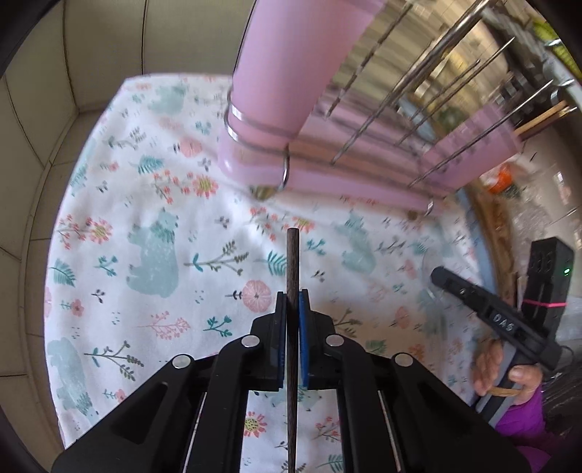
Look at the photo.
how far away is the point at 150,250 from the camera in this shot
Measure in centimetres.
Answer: 13.2 cm.
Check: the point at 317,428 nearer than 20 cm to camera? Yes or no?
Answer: Yes.
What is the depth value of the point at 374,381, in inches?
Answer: 2.2 in.
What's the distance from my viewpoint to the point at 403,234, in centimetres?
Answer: 22.7 cm.
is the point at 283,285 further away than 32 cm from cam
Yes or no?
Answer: No.
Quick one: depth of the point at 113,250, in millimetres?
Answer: 119 mm.
